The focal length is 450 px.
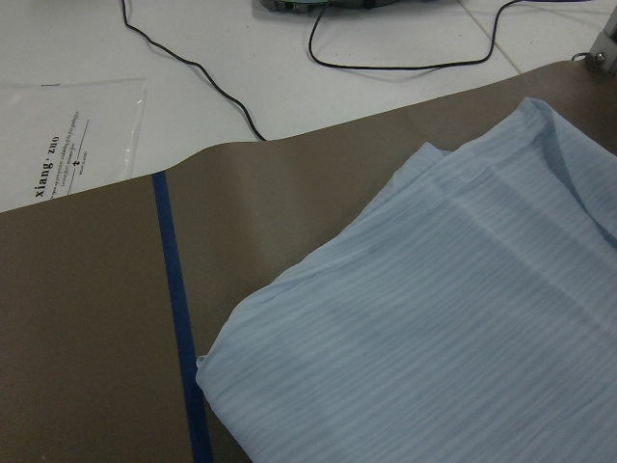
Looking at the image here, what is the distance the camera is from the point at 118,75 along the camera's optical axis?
571 millimetres

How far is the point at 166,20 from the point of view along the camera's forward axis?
0.63 m

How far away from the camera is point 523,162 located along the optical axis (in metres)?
0.33

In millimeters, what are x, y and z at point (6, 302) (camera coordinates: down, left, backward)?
(45, 199, -293)

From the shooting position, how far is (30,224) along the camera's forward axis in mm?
325

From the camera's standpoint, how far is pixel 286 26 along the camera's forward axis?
1.987 feet

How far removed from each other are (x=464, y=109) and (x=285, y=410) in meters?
0.27

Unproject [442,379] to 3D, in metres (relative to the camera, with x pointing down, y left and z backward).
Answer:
(0.082, -0.075, -0.252)

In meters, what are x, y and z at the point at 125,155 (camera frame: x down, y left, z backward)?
(-0.086, 0.201, -0.493)

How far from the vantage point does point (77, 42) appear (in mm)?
613

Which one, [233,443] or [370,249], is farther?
[370,249]

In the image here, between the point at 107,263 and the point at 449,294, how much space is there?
226 millimetres

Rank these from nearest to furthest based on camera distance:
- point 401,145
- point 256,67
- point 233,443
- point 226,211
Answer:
point 233,443 → point 226,211 → point 401,145 → point 256,67

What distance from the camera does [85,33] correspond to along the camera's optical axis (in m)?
0.62

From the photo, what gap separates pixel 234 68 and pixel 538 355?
1.560 ft

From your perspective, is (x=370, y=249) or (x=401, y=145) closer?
(x=370, y=249)

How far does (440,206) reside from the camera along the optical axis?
311mm

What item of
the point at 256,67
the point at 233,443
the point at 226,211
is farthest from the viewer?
the point at 256,67

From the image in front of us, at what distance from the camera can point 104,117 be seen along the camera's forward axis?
52.8 cm

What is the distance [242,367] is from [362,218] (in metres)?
0.12

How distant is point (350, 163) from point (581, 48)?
410 millimetres

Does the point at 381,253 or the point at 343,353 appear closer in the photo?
the point at 343,353

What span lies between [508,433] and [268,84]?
452 millimetres
